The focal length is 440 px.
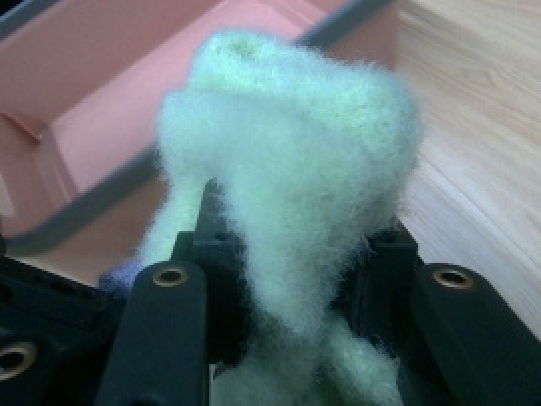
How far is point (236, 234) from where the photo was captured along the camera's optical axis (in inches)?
3.11

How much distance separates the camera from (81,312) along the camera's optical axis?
7.8 centimetres

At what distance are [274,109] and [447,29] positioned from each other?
0.27m

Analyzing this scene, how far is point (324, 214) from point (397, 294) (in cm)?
2.0

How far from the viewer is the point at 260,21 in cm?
34.7

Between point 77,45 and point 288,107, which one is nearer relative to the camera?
point 288,107

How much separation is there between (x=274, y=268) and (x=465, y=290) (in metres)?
0.03

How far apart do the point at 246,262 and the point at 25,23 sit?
308mm

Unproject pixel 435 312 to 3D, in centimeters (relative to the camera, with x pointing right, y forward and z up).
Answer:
(2.4, 6.6, -1.6)

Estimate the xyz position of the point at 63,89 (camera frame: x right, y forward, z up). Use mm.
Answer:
(-166, 336, 91)

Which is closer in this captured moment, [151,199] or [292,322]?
[292,322]

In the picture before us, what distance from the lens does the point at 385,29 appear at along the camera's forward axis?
9.47 inches

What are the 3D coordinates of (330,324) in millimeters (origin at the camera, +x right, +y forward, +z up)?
(11, 84, -23)

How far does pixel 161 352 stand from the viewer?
5.4cm

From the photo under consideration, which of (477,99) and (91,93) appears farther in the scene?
(91,93)

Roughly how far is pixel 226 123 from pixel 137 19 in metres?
0.30

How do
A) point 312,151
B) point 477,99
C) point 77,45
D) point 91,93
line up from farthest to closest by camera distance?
point 91,93 → point 77,45 → point 477,99 → point 312,151

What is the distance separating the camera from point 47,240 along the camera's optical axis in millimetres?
190

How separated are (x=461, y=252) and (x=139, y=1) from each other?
0.29 meters

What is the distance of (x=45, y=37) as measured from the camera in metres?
0.30

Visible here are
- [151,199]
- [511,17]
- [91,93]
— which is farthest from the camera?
[91,93]

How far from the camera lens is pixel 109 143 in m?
0.32

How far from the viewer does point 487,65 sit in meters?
0.28
